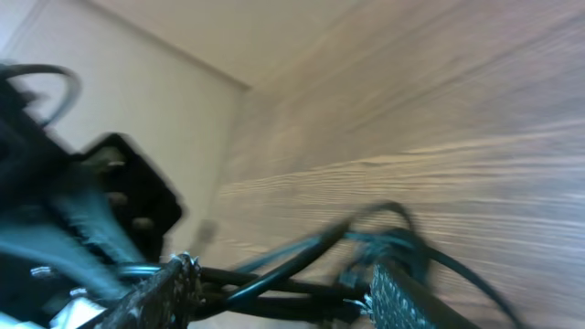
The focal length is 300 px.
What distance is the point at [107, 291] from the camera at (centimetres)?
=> 10.6
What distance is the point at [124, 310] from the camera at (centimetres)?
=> 6.1
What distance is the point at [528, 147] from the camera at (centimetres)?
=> 28.0
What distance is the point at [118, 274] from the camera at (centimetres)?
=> 10.9
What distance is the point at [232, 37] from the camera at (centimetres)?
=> 86.0
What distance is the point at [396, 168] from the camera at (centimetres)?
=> 40.6
